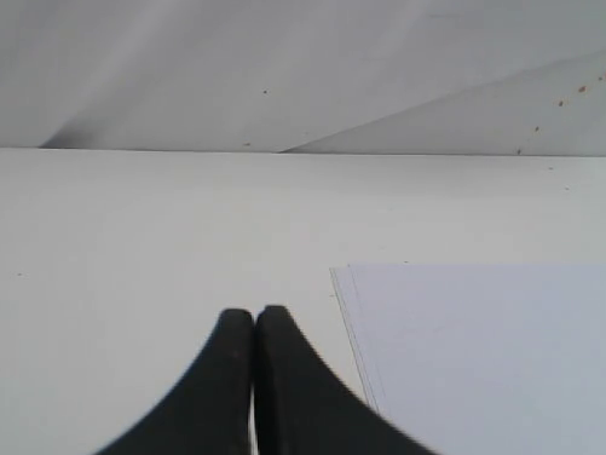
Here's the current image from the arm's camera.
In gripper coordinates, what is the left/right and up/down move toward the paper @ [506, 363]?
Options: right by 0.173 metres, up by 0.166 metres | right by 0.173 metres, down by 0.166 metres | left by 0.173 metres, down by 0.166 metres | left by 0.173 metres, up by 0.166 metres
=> right by 0.173 metres, down by 0.166 metres
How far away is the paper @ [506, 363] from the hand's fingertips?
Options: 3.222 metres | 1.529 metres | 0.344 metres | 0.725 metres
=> 0.344 metres
